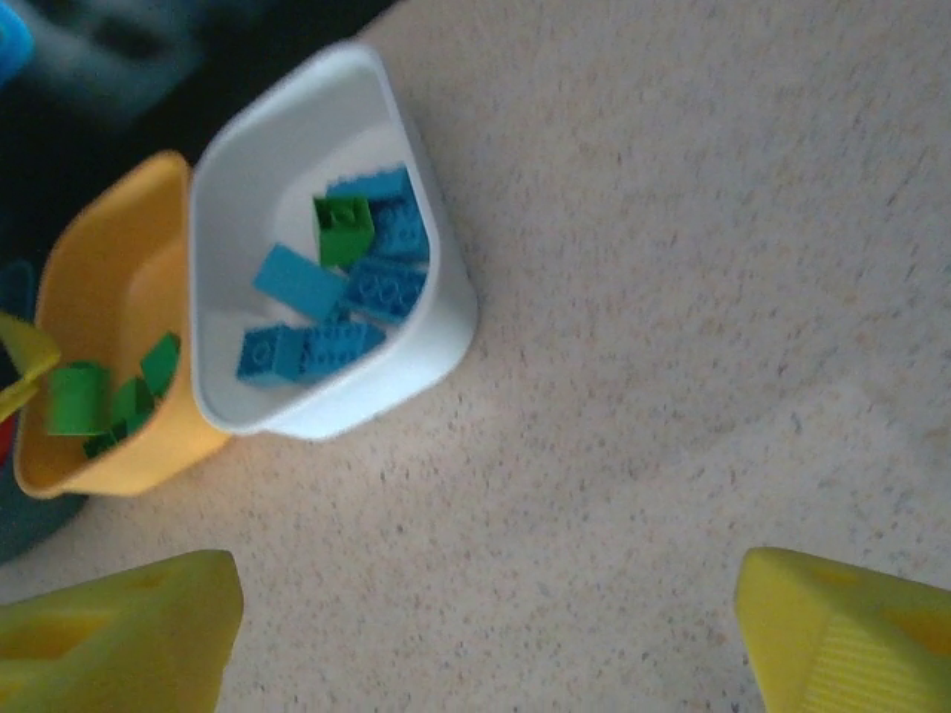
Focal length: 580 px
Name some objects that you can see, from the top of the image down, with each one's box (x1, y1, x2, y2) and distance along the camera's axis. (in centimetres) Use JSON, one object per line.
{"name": "white plastic bin", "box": [190, 43, 477, 440], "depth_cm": 40.4}
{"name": "orange plastic bin", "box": [15, 153, 227, 498], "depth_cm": 48.6}
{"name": "blue toy brick", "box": [325, 166, 413, 201], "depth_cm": 35.0}
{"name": "green toy brick", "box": [314, 198, 376, 267], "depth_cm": 35.2}
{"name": "blue toy brick", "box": [369, 201, 429, 261], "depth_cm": 34.5}
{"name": "blue toy brick", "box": [253, 244, 348, 322], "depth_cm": 35.1}
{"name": "blue toy brick", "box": [342, 257, 426, 324], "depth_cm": 33.3}
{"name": "blue toy brick", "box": [299, 322, 385, 382], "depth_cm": 34.2}
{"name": "blue toy brick", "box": [236, 324, 306, 386], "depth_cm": 33.2}
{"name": "green toy brick", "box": [140, 333, 180, 398], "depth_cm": 39.2}
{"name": "green toy brick", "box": [110, 376, 155, 425], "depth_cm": 39.7}
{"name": "green toy brick", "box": [83, 431, 117, 459], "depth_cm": 40.4}

